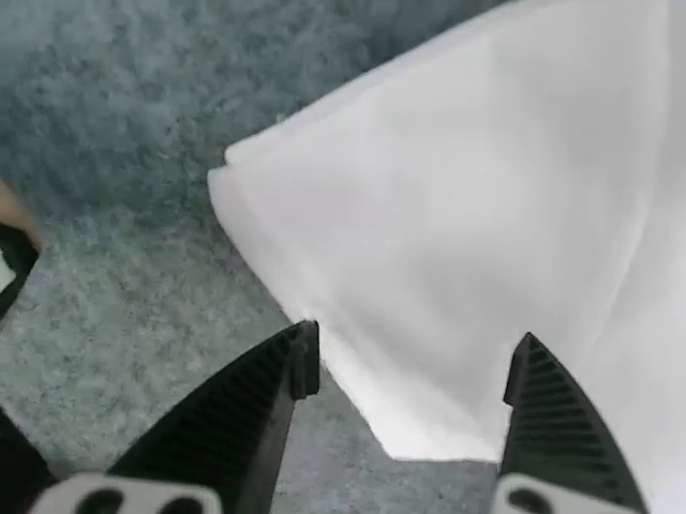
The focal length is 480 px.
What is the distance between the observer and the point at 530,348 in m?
0.115

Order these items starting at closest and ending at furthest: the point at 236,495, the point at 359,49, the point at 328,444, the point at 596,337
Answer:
the point at 236,495
the point at 359,49
the point at 596,337
the point at 328,444

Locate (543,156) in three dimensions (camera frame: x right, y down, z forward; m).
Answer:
(0.045, -0.024, 0.115)

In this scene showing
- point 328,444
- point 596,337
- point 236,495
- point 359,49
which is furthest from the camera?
point 328,444

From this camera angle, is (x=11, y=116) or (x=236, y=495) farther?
(x=11, y=116)

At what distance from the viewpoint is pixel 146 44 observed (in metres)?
0.106

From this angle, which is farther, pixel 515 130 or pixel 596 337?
pixel 596 337

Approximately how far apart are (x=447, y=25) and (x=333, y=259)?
0.212ft

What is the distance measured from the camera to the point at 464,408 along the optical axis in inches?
6.45

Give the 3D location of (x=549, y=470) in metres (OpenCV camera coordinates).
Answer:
(0.032, 0.035, 0.079)

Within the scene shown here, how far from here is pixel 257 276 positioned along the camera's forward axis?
0.460ft

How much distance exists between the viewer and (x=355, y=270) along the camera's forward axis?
137 millimetres

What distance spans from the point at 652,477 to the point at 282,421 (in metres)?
0.152

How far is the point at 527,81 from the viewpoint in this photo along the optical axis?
10.6cm

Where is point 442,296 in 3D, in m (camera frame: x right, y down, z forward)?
(0.026, 0.011, 0.139)

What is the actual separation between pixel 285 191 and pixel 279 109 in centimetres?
2.1

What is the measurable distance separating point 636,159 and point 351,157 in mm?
67

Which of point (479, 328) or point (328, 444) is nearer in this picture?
point (479, 328)

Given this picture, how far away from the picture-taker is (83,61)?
0.108m

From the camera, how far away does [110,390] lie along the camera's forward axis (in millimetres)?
170

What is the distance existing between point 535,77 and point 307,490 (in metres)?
0.172

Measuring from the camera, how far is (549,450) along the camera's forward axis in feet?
0.275

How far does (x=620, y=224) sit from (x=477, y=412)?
7.8cm
